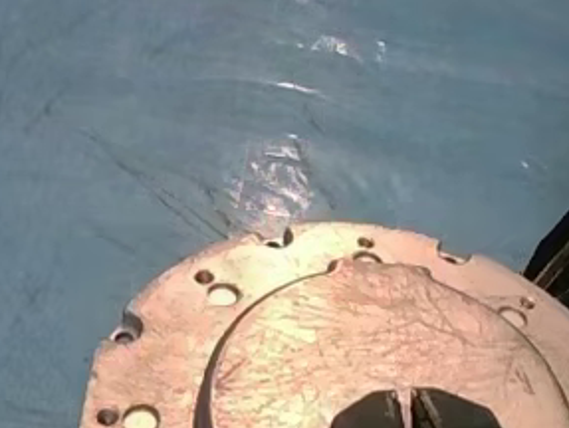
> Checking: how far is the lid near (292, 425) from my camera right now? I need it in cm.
10.9 centimeters
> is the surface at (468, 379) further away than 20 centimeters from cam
No
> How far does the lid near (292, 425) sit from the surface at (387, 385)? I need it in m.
0.016 meters
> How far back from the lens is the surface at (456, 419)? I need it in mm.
84 millimeters
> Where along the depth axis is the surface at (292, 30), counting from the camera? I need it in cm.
27.5 centimeters
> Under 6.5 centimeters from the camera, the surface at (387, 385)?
No
